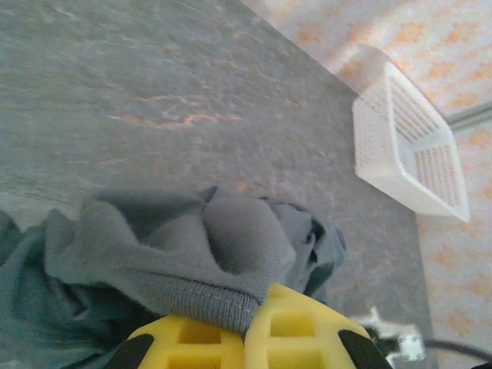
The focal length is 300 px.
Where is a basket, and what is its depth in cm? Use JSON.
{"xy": [407, 157], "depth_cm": 80.8}
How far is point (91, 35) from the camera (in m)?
0.332
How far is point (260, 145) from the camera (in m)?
0.461
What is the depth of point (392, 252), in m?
0.635
